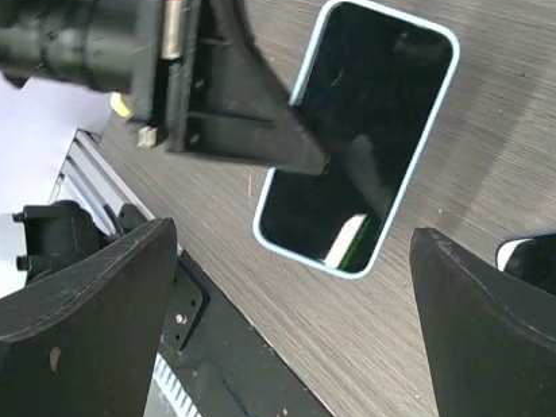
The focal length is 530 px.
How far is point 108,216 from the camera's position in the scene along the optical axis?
64.4cm

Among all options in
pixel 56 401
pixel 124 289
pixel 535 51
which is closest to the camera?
pixel 56 401

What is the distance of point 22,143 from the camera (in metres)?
0.759

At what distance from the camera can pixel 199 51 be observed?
0.265m

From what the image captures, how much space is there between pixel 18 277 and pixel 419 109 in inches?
14.43

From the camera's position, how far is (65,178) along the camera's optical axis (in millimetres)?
795

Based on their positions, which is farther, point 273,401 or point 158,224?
point 273,401

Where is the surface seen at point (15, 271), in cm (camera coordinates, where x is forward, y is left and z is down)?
(45.8, 22.1, 5.3)

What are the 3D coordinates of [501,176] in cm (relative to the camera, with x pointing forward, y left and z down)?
(33.3, -14.4, -2.1)

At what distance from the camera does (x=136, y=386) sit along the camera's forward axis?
122 millimetres

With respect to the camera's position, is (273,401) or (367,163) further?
(273,401)

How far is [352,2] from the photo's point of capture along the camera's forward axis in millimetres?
266

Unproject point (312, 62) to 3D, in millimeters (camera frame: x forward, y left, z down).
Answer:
(277, -18, -78)

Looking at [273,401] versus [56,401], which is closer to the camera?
[56,401]

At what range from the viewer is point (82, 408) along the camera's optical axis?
9.2cm

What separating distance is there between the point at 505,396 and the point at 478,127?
0.966 ft

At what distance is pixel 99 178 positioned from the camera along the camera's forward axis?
0.720m

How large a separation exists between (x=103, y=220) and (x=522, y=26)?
547mm

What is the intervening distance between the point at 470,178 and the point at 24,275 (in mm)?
370

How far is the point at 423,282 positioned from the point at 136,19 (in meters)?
0.206

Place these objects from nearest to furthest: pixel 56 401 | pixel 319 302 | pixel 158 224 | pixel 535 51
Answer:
1. pixel 56 401
2. pixel 158 224
3. pixel 535 51
4. pixel 319 302

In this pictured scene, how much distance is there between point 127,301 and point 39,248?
1.321 feet

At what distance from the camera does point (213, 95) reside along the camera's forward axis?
0.278m
